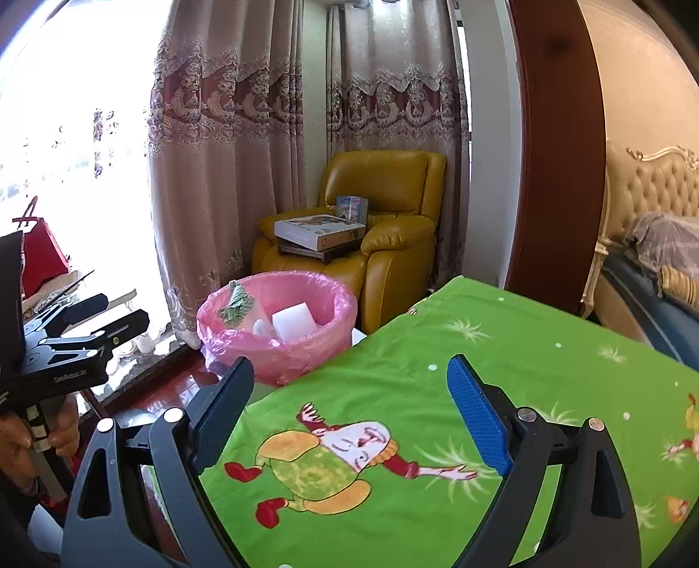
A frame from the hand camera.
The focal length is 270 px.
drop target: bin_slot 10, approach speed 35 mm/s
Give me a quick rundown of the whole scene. It's a bedroom with a green cartoon-print cloth in the foreground and a yellow armchair in the corner by patterned curtains. A bin with a pink plastic liner sits in front of the chair, and part of a bed with a tufted headboard shows on the right. A second gripper held by a hand is visible at the left edge.
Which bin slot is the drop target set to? The drop target is bin slot 10.
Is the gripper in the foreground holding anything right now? No, its jaws are open and empty.
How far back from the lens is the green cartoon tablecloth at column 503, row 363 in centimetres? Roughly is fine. About 29 cm from the camera.
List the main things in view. Green cartoon cloth, pink-lined bin, yellow armchair, boxes, curtains, bed, red bag, second gripper
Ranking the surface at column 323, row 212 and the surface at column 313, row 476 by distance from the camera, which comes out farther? The surface at column 323, row 212 lies farther out.
